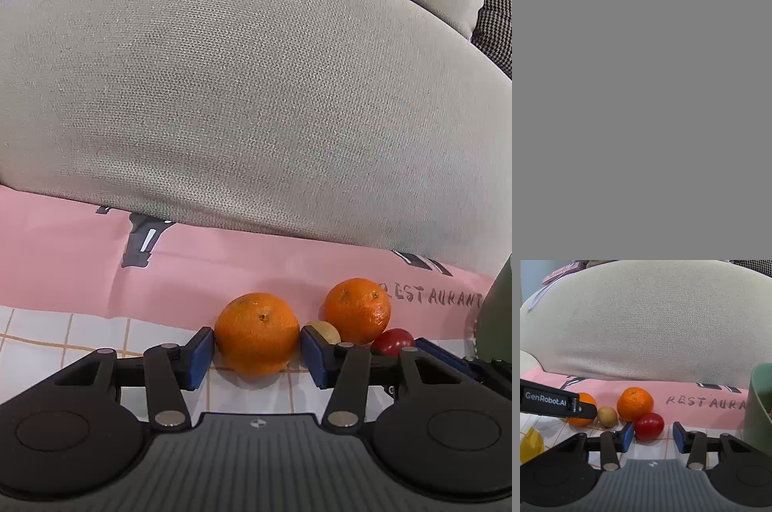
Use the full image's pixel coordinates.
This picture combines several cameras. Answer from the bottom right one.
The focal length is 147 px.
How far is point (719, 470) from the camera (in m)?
0.05
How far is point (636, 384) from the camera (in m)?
0.27
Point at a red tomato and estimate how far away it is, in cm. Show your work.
Pixel: (649, 426)
Edges: (647, 413), (651, 440)
Size in the image = sqrt((651 - 647)^2 + (440 - 413)^2) = 27 px
Actual size ≈ 3.1 cm
Depth = focal length * actual size / size in the image = 147 * 3.1 / 27 = 16.9 cm
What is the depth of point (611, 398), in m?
0.22
